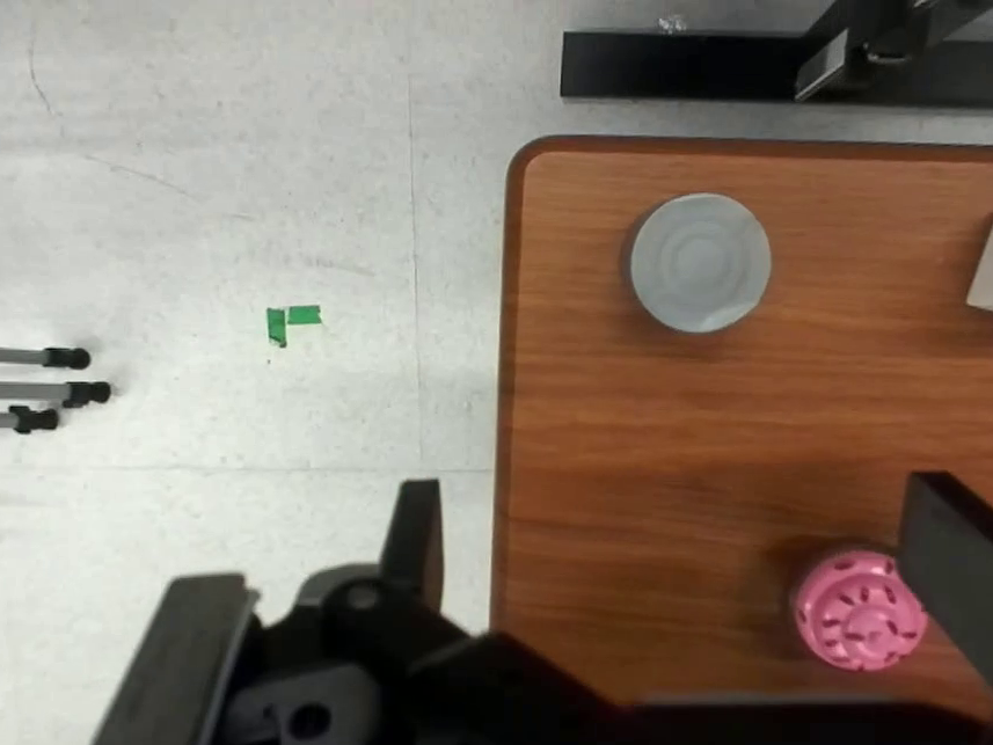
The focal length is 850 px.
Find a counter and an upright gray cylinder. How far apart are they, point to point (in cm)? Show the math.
Counter: pixel (639, 452), depth: about 34.1 cm
Upright gray cylinder: pixel (700, 265), depth: about 26.8 cm
Difference across the image: about 6.2 cm
Depth difference = 34.1 - 26.8 = 7.3 cm
Total distance = sqrt(difference across the image^2 + depth difference^2) = sqrt(6.2^2 + 7.3^2) = 9.6 cm
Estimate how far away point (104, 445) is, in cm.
114.1
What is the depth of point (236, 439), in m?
1.127
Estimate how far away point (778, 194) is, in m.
0.322
